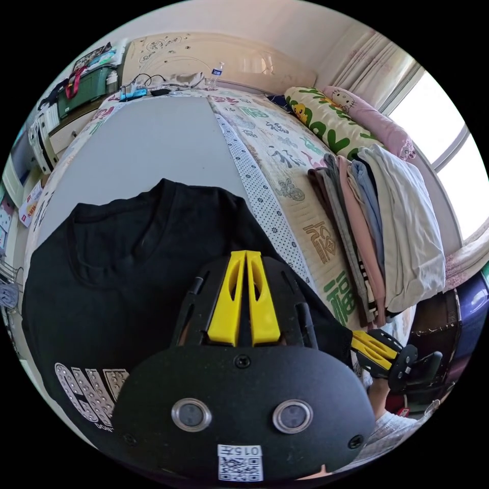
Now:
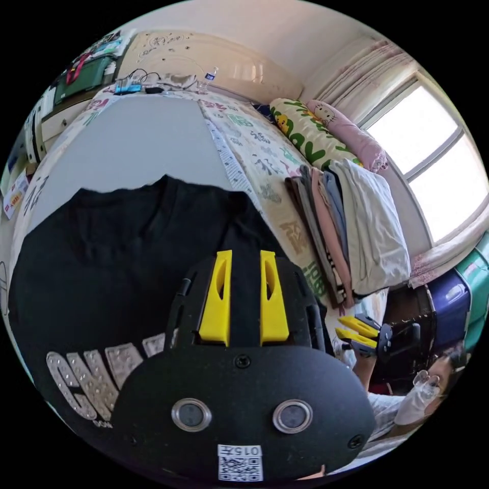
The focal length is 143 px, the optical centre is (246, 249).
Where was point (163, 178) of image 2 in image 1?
[160, 183]
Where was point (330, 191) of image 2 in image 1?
[362, 184]
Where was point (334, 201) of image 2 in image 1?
[367, 196]
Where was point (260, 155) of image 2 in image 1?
[278, 146]
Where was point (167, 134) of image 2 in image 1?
[171, 134]
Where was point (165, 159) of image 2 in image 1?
[166, 161]
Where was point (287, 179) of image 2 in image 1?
[310, 171]
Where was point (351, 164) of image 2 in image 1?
[382, 150]
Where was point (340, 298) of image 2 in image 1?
[370, 317]
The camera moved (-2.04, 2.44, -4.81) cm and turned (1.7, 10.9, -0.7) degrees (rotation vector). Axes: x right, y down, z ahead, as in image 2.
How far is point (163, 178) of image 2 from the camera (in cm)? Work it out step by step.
In image 1: (160, 183)
Lens distortion: too large to triangulate
Depth ~ 21.1 cm
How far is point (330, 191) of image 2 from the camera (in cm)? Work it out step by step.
In image 1: (362, 184)
Lens distortion: too large to triangulate
Depth ~ 32.0 cm
